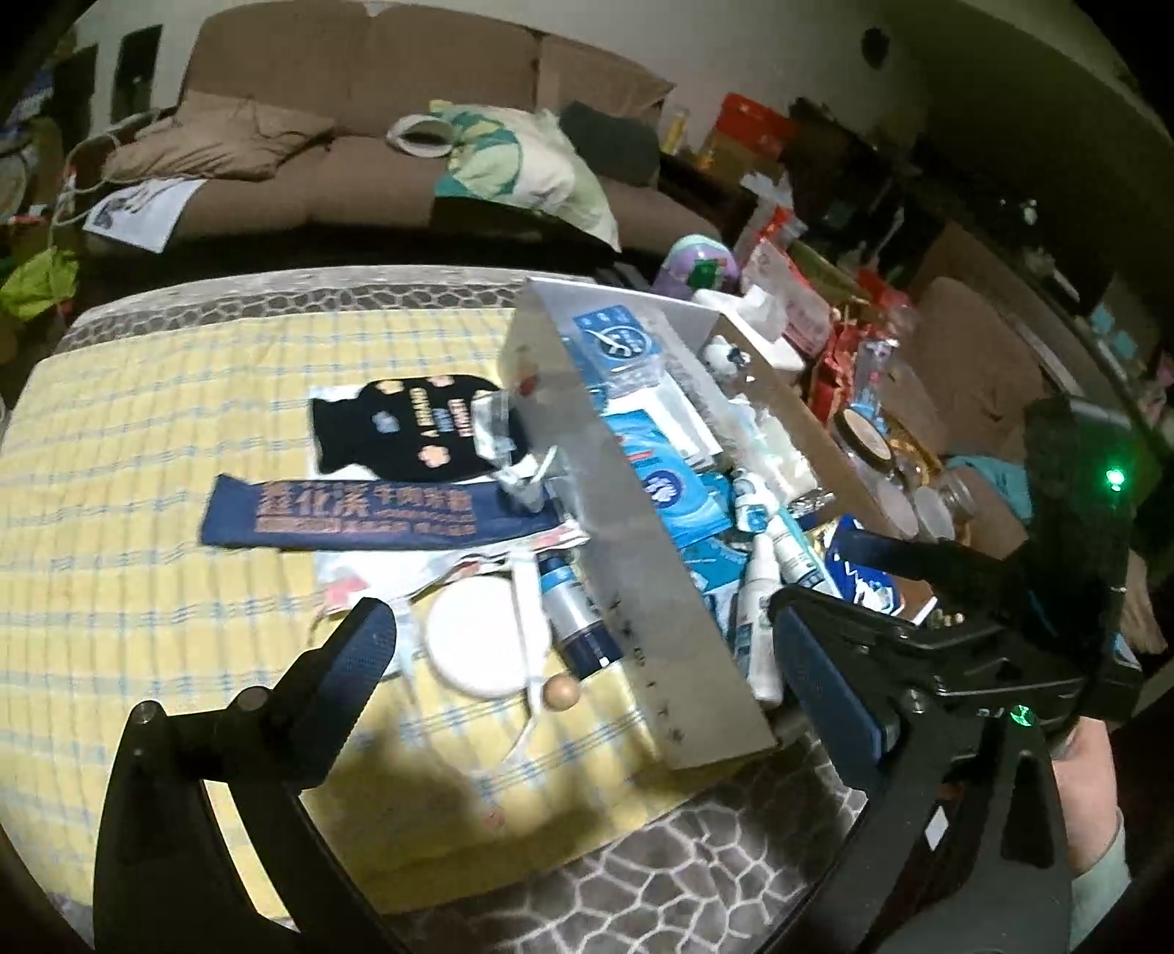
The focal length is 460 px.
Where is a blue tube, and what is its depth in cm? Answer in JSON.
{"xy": [577, 617], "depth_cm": 28.0}
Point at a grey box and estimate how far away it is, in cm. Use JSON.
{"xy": [632, 529], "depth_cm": 26.9}
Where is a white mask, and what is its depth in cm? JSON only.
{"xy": [478, 643], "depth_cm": 25.3}
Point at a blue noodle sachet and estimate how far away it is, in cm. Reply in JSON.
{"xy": [345, 514], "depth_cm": 27.8}
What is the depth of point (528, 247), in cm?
102.5
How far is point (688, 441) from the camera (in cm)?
35.6
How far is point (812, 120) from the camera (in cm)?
163.6
